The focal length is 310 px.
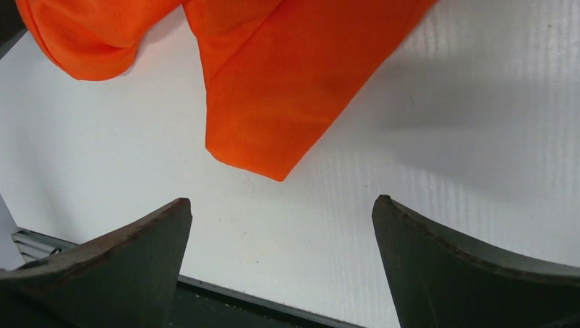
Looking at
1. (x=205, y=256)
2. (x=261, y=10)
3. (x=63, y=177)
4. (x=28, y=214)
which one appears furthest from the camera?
(x=28, y=214)

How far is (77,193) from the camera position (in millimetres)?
394

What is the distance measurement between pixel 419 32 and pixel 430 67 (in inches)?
0.69

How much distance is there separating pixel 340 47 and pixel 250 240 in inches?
6.92

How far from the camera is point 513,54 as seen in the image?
5.36 inches

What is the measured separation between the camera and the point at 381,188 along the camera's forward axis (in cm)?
19.0

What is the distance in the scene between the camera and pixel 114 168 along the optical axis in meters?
0.330

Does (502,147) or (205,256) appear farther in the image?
(205,256)

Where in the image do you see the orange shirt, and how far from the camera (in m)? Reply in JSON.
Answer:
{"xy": [296, 82], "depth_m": 0.172}

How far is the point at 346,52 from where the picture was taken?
0.522 feet

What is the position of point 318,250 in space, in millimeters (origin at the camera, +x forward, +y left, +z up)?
(234, -21, -65)

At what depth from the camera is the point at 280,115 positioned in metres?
0.182

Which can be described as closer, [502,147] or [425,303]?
[425,303]

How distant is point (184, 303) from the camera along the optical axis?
369 millimetres

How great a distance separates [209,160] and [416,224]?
18.8cm

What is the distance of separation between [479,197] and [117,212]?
1.206ft

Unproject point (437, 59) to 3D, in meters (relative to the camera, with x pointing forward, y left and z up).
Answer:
(0.151, -0.071, 0.051)

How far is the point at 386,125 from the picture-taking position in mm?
174
